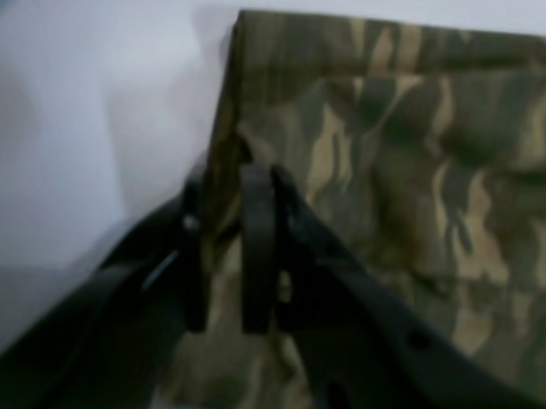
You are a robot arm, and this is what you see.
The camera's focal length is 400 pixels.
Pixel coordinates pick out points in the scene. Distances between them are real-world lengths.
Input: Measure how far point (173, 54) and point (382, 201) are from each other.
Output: approx. 5.0 inches
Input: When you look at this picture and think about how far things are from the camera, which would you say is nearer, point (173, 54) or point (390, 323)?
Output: point (390, 323)
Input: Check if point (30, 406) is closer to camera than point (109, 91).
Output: yes
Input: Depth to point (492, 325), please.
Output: approx. 7.9 inches
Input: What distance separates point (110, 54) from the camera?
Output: approx. 7.7 inches
